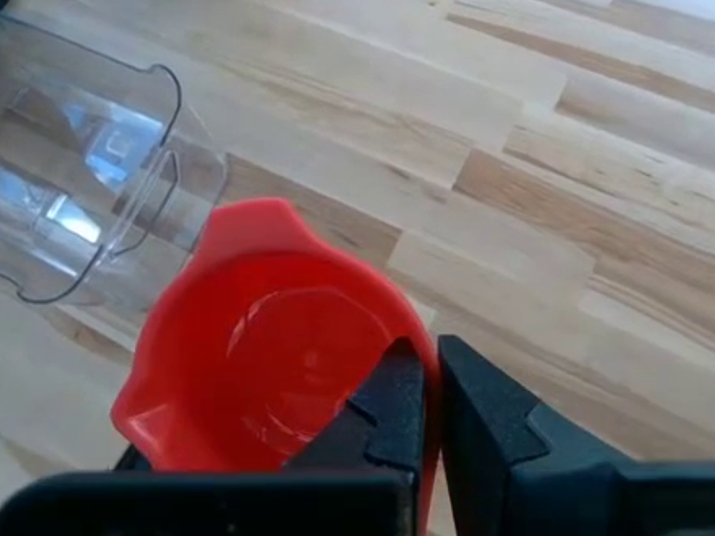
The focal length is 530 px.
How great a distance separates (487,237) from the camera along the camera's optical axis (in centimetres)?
38.9

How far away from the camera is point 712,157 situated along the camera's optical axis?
0.372 meters

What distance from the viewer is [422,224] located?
400mm

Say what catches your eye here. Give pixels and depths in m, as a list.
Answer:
- red cup (264,341): 0.127 m
- basket (44,170): 0.471 m

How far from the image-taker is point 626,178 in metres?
0.381

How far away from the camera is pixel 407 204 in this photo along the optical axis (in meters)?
0.406

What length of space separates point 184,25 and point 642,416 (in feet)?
1.609

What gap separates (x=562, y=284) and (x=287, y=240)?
31.2cm

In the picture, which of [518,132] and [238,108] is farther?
[238,108]

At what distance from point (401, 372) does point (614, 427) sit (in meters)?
0.321

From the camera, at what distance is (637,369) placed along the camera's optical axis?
13.82 inches

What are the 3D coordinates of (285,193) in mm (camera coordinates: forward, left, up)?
(426, 57, 60)

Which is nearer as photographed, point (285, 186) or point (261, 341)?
point (261, 341)

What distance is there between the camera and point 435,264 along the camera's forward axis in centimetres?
39.1

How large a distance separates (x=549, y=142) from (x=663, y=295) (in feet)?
0.455

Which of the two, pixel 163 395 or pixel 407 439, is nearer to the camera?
pixel 407 439

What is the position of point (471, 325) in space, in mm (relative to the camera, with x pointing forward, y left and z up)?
(377, -83, -41)

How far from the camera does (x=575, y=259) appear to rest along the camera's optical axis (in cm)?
37.4
